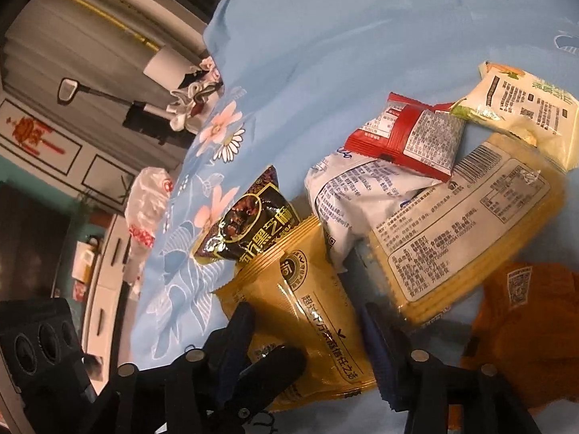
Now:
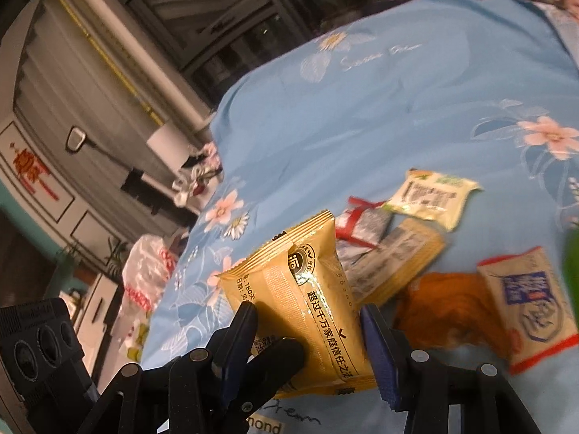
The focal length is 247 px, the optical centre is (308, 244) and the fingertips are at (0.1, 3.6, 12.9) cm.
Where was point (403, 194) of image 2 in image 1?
[486, 93]
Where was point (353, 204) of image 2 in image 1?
[398, 102]
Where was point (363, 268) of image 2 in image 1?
[426, 221]
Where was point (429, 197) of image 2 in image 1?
[530, 107]
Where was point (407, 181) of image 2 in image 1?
[489, 75]
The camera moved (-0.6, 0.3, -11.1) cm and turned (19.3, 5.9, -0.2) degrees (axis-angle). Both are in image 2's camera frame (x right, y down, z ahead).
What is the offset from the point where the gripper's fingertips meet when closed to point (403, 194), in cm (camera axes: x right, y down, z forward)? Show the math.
In image 1: (486, 93)
Lens distortion: too large to triangulate
Depth ≈ 24.0 cm
Right of the camera ≈ 9.9 cm
Down from the camera ≈ -5.2 cm
From the fingertips = (right, down, depth) − fingertips = (9.9, -5.2, 24.0) − (0.1, 3.6, 12.9) = (9.8, -8.8, 11.1) cm
If I closed now, would that point be between the fingertips? no
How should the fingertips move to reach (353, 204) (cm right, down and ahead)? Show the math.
In image 1: (398, 102)
Lens distortion: too large to triangulate
Depth ≈ 28.9 cm
Right of the camera = (x − centre x) × depth ÷ focal length = (353 − 308) × 28.9 ÷ 247 = 5.3 cm
Down from the camera = (y − centre y) × depth ÷ focal length = (204 − 244) × 28.9 ÷ 247 = -4.7 cm
From the fingertips = (right, down, depth) − fingertips = (5.3, -4.7, 28.9) − (0.1, 3.6, 12.9) = (5.2, -8.3, 16.0) cm
If I closed now, would that point be between the fingertips? no
